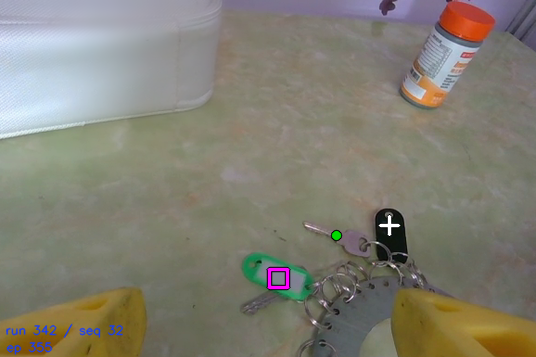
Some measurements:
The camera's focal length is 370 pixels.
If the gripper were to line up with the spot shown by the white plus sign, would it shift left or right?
right
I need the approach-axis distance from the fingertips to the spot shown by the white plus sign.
approximately 163 mm
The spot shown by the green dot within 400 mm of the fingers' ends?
yep
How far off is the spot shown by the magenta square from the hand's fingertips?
approximately 152 mm
